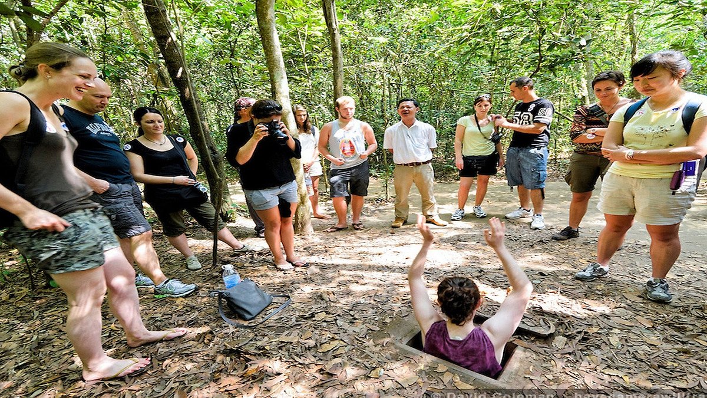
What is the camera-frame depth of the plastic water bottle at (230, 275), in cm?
299.0
